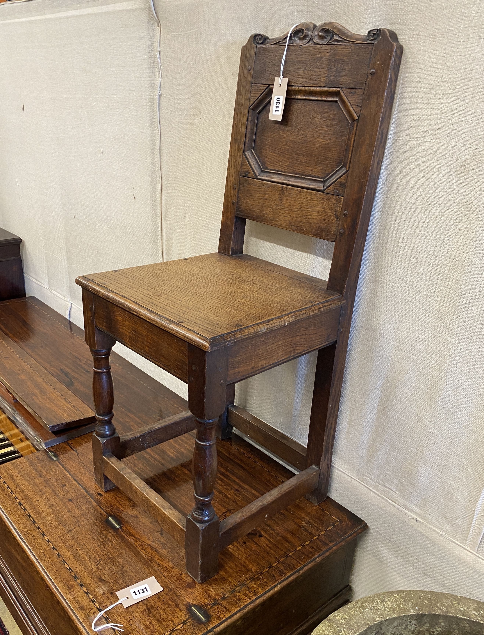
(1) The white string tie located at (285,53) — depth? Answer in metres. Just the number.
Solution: 1.24
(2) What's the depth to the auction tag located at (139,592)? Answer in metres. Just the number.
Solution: 1.20
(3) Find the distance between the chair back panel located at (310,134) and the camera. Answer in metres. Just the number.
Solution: 1.25
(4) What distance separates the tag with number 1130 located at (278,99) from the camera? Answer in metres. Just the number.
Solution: 1.27
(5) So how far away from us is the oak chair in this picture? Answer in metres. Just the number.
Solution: 1.22
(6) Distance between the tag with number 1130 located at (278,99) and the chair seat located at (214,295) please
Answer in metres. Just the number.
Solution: 0.35
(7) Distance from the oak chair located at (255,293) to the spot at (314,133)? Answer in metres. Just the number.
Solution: 0.28
